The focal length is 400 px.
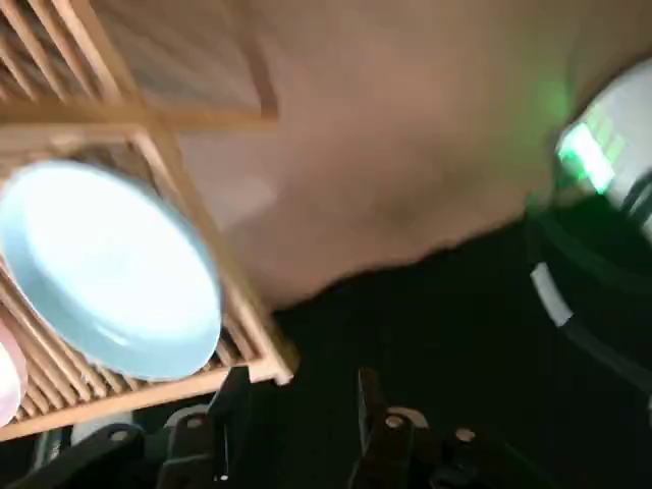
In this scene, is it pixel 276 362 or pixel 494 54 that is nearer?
pixel 276 362

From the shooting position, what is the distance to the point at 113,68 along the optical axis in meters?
0.26

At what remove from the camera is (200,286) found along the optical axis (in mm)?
293

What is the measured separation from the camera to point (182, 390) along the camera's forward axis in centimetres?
35.7

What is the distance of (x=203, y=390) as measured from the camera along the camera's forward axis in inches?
13.83

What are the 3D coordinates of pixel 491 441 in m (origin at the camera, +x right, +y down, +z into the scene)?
(0.041, 0.049, 0.097)

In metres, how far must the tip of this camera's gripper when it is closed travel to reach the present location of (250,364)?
0.20

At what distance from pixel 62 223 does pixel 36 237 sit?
0.03 meters

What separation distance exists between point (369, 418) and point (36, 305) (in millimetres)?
337

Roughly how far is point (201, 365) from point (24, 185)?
0.17 m

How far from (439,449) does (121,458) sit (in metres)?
0.08

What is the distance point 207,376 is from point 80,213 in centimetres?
16.6

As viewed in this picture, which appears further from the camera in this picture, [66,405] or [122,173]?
[66,405]

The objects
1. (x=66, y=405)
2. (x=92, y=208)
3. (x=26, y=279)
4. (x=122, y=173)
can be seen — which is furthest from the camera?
(x=66, y=405)

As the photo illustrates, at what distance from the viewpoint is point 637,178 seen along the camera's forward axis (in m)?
0.41

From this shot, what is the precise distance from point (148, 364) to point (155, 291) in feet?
0.23

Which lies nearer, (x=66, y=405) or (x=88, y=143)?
(x=88, y=143)

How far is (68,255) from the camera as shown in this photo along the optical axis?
313 millimetres

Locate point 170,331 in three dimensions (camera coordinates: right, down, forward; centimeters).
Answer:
(-13.2, 7.2, 33.0)

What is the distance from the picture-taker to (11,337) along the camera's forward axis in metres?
0.38

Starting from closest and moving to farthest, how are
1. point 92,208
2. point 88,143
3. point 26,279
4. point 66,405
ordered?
point 88,143
point 92,208
point 26,279
point 66,405

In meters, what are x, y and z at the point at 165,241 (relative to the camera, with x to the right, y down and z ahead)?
(-0.118, -0.003, 0.286)

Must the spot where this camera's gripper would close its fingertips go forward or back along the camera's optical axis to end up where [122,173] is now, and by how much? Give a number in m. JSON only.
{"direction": "forward", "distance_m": 0.103}

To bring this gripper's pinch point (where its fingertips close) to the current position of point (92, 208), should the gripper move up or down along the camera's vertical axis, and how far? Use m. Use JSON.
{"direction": "up", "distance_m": 0.082}

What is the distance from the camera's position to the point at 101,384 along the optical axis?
38.5 cm

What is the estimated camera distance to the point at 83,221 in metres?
0.29

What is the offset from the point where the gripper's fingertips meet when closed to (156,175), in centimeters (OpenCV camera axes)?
(-10.9, -10.3, 11.4)
